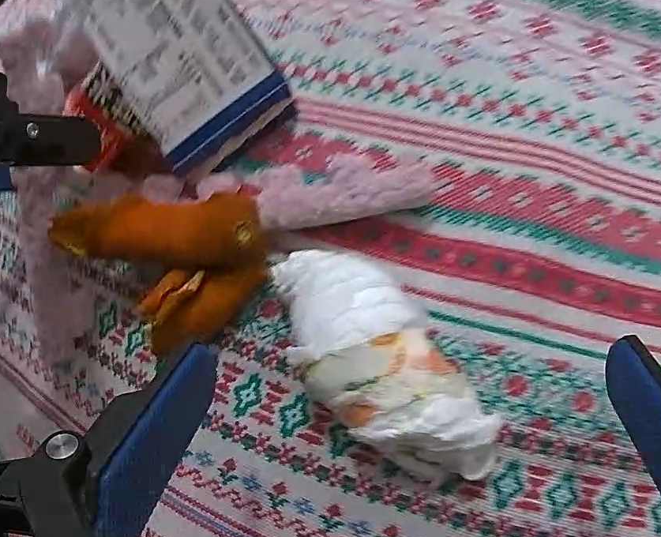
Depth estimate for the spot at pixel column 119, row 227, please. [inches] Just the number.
6.4
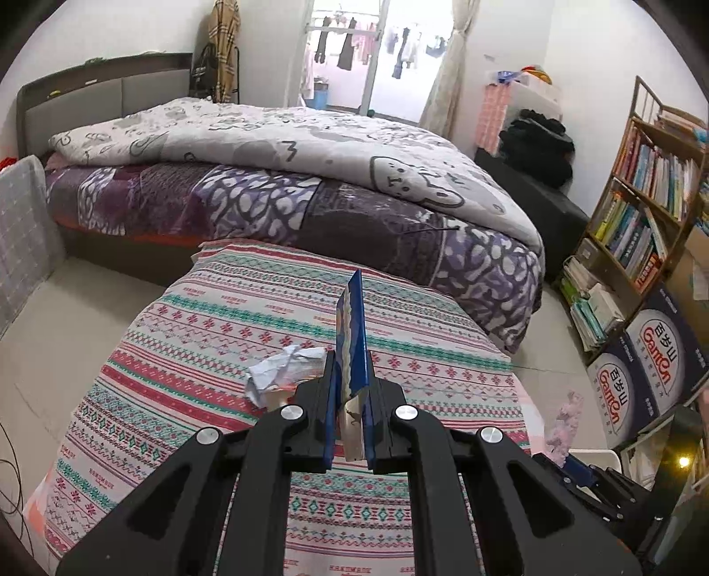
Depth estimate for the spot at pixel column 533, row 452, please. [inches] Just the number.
10.5
